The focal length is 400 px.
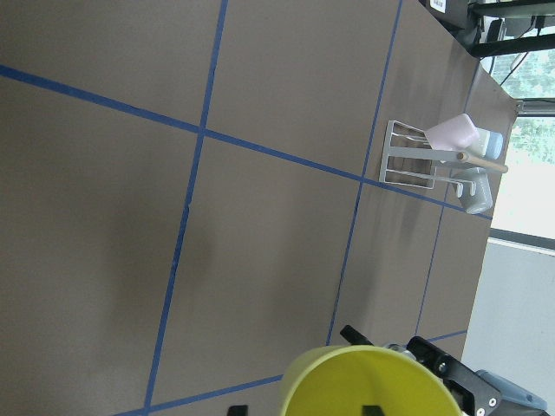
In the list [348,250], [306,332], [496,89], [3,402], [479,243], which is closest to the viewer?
[3,402]

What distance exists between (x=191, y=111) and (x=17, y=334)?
0.330m

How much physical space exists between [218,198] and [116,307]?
20.0cm

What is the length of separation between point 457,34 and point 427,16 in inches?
11.33

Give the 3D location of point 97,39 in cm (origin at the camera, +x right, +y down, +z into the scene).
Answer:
(-19.9, -18.9, 44.4)

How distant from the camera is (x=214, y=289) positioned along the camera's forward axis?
61.2 centimetres

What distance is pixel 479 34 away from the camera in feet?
3.983

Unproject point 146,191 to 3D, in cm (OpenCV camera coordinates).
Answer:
(-16.7, -2.3, 51.1)

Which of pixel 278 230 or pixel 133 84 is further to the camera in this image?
pixel 278 230

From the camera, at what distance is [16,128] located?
1.329ft

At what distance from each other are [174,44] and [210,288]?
34.1 centimetres

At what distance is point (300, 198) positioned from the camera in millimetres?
709

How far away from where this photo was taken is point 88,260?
1.561 ft

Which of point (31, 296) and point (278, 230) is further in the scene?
point (278, 230)

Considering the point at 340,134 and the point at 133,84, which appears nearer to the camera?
the point at 133,84

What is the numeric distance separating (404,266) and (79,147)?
80.7cm

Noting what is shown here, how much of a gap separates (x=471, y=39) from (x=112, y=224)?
3.794 ft

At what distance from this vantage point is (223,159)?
58.4 centimetres

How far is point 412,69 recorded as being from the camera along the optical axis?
34.98 inches

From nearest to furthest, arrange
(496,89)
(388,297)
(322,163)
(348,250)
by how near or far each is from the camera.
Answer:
(322,163)
(348,250)
(388,297)
(496,89)

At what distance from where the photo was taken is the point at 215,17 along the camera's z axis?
0.538 meters

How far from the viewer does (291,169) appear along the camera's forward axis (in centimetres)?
68.2

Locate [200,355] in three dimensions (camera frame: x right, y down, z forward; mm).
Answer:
(-117, 221, 614)
